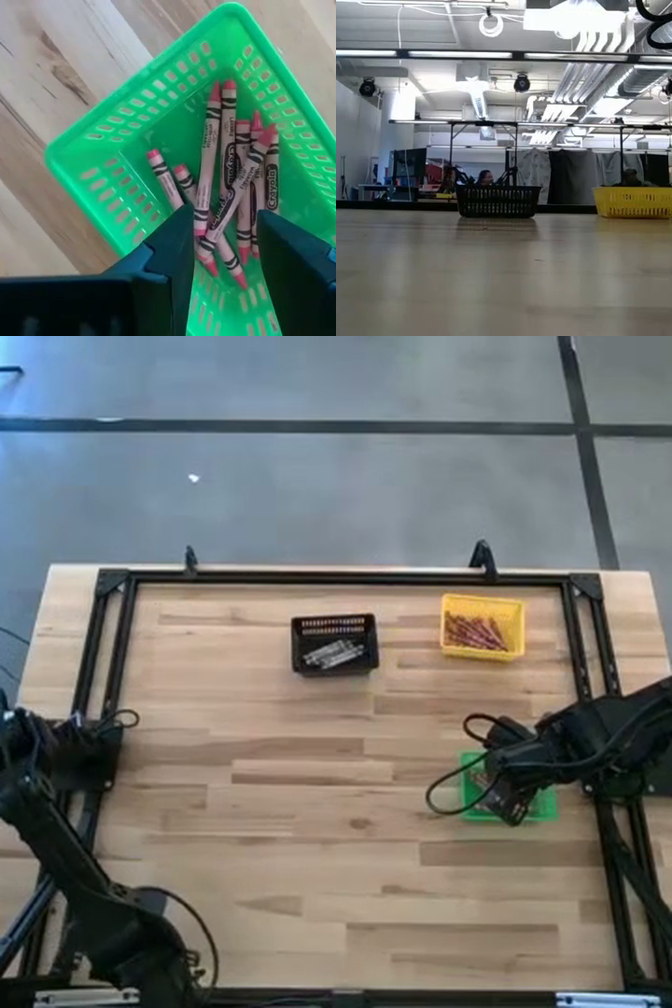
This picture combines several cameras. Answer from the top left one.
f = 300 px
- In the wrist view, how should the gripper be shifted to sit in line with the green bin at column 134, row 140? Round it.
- 2 in to the left and 0 in up
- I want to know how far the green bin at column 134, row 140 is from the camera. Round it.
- approx. 8 in
